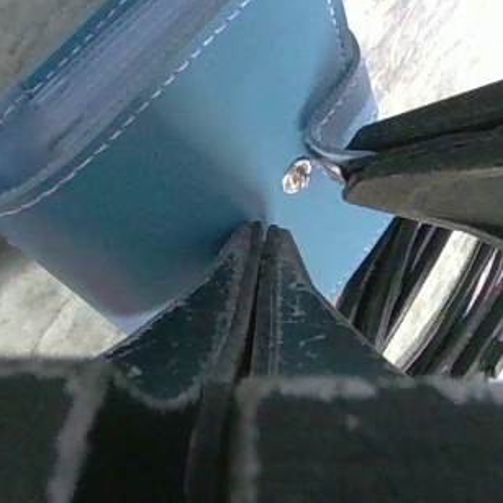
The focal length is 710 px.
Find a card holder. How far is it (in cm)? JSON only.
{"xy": [125, 156], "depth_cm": 11.3}
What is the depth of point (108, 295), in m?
0.131
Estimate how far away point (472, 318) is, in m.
0.374
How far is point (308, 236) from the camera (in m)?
0.167
